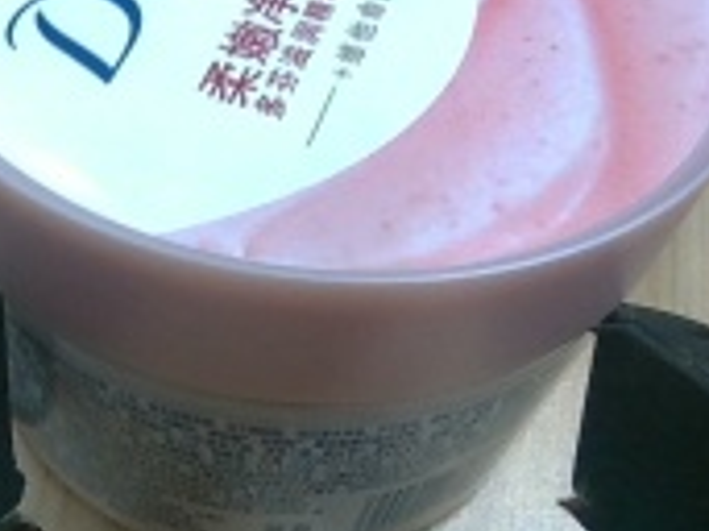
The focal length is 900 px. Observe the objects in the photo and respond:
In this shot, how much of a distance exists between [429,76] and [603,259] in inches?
0.84

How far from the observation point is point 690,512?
8.4 cm

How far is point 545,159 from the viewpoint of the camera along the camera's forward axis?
78mm

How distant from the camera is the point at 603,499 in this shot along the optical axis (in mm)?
96

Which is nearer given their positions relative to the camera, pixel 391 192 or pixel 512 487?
pixel 391 192

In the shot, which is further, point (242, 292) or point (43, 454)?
point (43, 454)

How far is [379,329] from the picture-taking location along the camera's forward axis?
0.07 metres

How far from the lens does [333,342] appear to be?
0.238 feet

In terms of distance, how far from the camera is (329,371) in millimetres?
76

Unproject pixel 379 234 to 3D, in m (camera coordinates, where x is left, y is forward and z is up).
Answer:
(-0.002, 0.072, 0.002)

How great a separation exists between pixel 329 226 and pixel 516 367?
0.03m

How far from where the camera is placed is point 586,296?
8.3cm

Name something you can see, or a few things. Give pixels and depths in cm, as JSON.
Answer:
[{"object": "jar", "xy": [313, 105], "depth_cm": 7.8}]

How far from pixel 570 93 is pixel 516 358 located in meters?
0.02

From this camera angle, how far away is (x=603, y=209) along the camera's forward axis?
0.08m

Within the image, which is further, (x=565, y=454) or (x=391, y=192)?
(x=565, y=454)

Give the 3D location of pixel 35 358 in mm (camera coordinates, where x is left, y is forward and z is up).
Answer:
(33, 90, -10)
